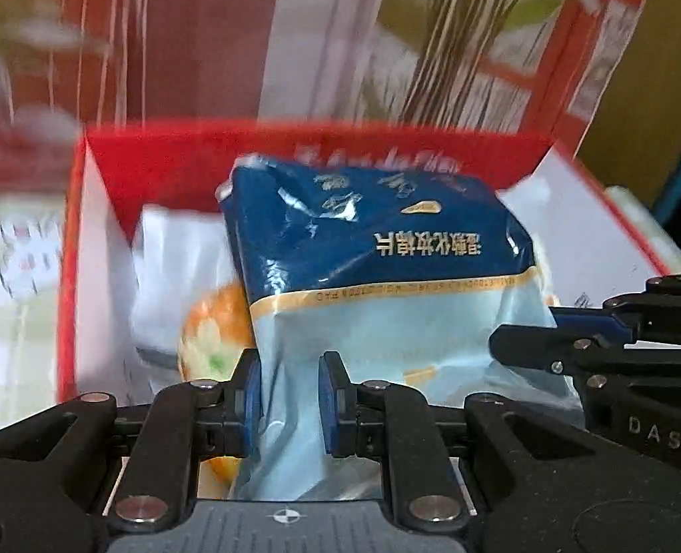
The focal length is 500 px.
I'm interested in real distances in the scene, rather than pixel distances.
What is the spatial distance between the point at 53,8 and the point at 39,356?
0.281 m

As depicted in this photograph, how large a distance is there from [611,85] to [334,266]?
508mm

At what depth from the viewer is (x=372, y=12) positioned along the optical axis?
1.261ft

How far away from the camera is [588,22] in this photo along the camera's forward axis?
41.6 cm

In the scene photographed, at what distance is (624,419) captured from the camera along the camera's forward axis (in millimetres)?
148

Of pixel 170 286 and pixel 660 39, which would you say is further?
pixel 660 39

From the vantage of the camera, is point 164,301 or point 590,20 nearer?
point 164,301

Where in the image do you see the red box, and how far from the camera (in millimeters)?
[312, 148], 254 millimeters

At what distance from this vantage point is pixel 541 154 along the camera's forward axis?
0.315 metres

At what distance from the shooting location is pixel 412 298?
17.2 centimetres

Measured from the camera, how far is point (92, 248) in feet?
0.611

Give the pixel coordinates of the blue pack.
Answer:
(365,254)

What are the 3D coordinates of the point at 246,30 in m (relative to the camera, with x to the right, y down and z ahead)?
(-0.076, -0.206, 0.374)

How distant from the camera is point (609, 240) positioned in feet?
0.888

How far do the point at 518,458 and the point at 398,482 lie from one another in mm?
21

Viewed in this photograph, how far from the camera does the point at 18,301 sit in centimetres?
27.2

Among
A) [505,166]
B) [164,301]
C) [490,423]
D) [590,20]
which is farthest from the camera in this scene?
[590,20]

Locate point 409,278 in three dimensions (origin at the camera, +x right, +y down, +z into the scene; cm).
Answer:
(2.4, 0.1, 17.2)

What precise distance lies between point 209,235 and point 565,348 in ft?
0.504
